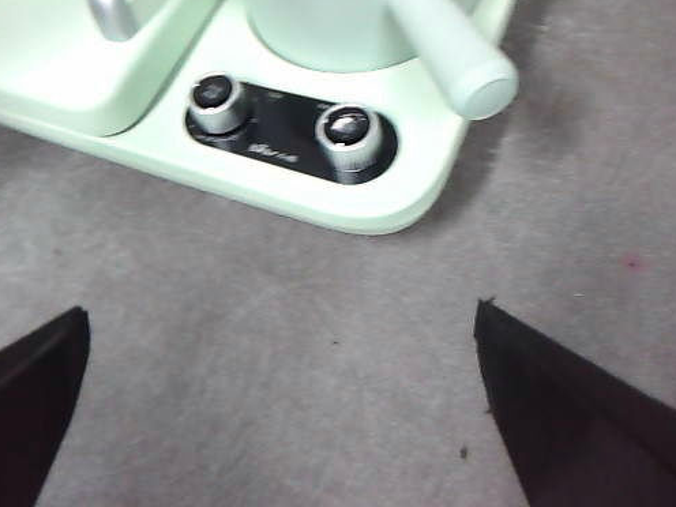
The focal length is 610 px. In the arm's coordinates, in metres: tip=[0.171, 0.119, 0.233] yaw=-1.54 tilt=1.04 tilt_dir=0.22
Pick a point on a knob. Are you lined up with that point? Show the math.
Knob: at (348, 128)
Going straight down, the gripper lands at: (414, 505)
Offset right in the image: about -0.004 m
Offset up in the image: about 0.165 m
Image right, in the arm's axes = (cos(yaw), sin(yaw)) = (cos(-1.54), sin(-1.54)) = (0.031, -1.000)
Image up, in the arm's axes = (-sin(yaw), cos(yaw)) = (1.000, 0.031)
Move = offset right * image right + offset up * image up = -0.004 * (0.031, -1.000) + 0.165 * (1.000, 0.031) = (0.165, 0.009) m
Target = tip + move = (0.171, 0.119) + (0.165, 0.009) = (0.336, 0.128) m
Distance to move = sqrt(0.165^2 + 0.009^2) = 0.165 m
Lined up (within 0.02 m)? 0.165 >= 0.02, so no
